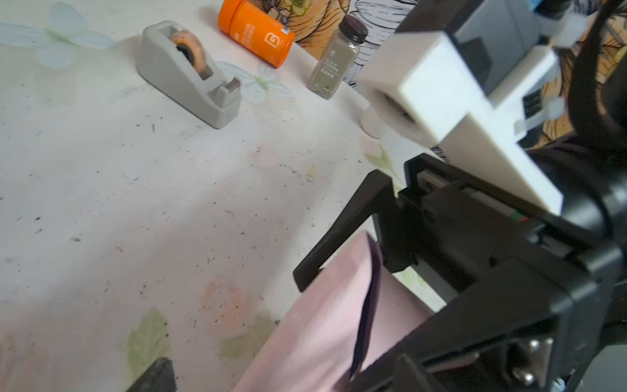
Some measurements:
how far between the spot at (x=345, y=154) and the grey tape dispenser at (x=189, y=72)
Reply in plain English.
Answer: About 23.1 cm apart.
Straight-line distance, the spot at (x=271, y=27) to the spot at (x=33, y=351)? Reply in plain English.
Answer: ~43.3 cm
How far is the grey tape dispenser at (x=189, y=72) from me, looking through this camera? Reply in plain English.
Answer: 32.0 cm or so.
Is the spot at (x=212, y=181) nearer than 20 cm to the camera or not? (yes/no)
Answer: No.
Quick one: depth of the spot at (x=345, y=154)? Reply in plain English.
Answer: 44.5 cm from the camera.
Which is farther from the spot the photo was taken from, the spot at (x=495, y=366) or the spot at (x=271, y=27)? Reply in plain English.
Answer: The farther one is the spot at (x=271, y=27).
Depth ordering question: the spot at (x=33, y=351) in front of the spot at (x=2, y=138) relative to the camera? (yes/no)
Answer: Yes.
